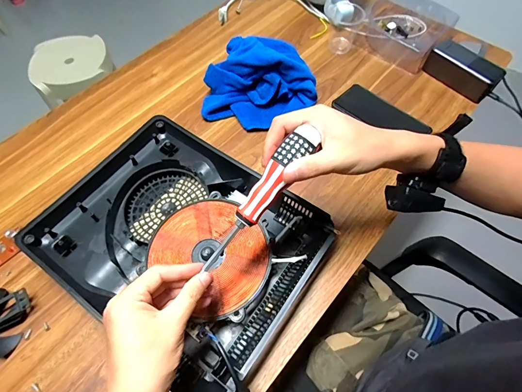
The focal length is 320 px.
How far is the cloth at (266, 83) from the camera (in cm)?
57.7
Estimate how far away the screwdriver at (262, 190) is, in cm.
31.5
